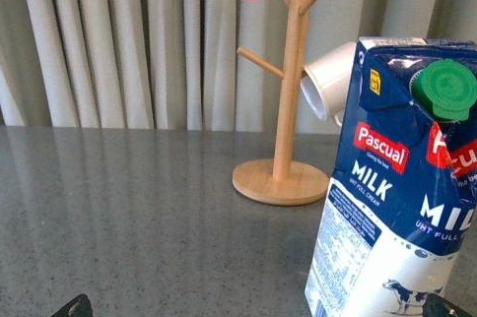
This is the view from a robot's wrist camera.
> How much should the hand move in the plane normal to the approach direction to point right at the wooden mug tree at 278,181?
right 73 mm, down 145 mm
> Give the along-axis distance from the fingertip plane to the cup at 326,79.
373 mm
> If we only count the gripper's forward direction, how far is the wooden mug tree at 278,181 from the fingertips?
385 mm
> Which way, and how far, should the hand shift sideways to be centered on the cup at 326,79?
right 114 mm
